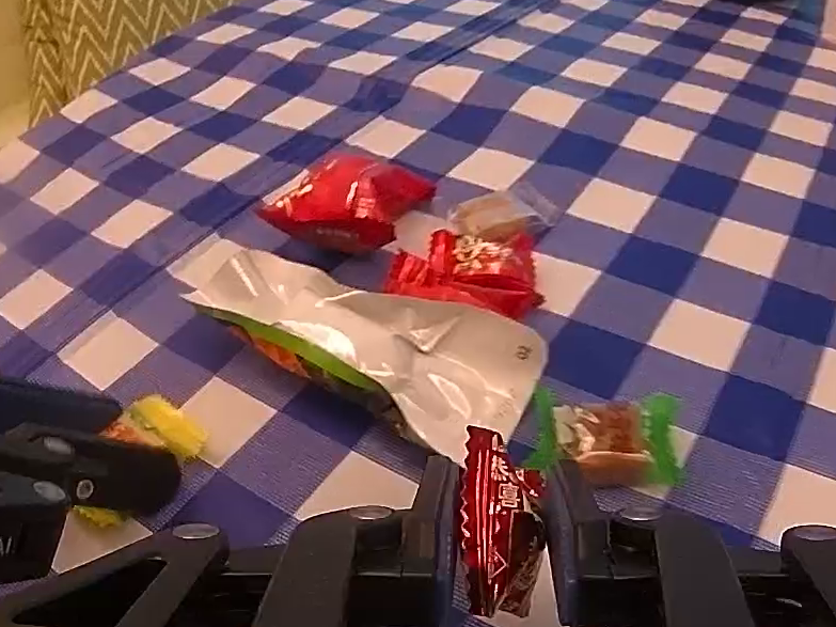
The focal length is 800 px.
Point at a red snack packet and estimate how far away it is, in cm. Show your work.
Pixel: (500, 495)
Edges: (502, 439), (502, 609)
Span in pixels = 609 − 439 = 170 px
Actual span ≈ 2.9 cm
Distance from the camera = focal length × actual span / span in pixels = 800 × 2.9 / 170 = 13.6 cm
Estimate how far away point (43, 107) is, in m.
1.072
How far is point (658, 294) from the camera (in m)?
0.276
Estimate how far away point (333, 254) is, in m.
0.294
